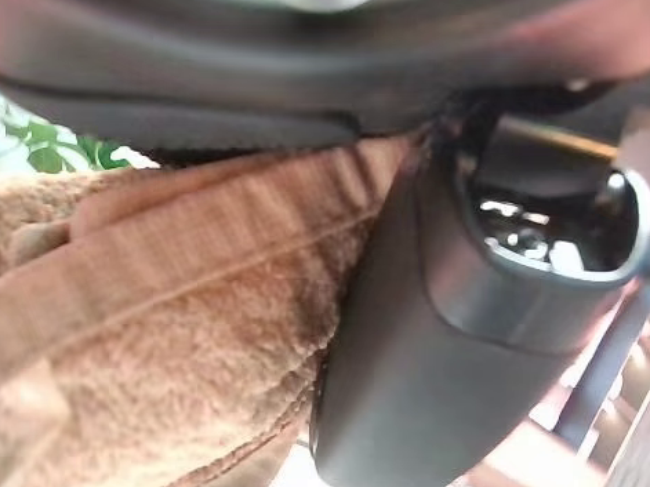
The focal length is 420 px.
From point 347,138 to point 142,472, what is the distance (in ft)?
0.217

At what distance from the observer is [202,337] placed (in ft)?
0.219

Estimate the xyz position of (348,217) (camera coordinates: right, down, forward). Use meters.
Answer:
(0.004, -0.004, 0.071)

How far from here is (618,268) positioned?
56mm

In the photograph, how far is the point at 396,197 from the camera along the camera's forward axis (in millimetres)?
65

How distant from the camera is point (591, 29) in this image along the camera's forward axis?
1.96 inches

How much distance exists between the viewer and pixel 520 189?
0.195 feet

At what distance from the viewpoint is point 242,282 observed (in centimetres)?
6.8

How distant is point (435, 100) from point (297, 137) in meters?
0.021

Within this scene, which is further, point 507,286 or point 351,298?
point 351,298

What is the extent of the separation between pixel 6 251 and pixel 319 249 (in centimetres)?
5.2

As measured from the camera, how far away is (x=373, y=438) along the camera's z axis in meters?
0.077

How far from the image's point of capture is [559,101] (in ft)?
0.190

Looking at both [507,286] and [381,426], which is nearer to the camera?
[507,286]

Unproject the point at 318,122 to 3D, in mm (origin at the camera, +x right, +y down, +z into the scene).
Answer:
(-1, -18, 64)

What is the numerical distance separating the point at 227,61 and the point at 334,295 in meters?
0.042

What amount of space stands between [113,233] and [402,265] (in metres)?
0.044

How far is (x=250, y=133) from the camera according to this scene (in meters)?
0.065

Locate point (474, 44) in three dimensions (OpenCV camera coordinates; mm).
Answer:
(17, -23, 51)
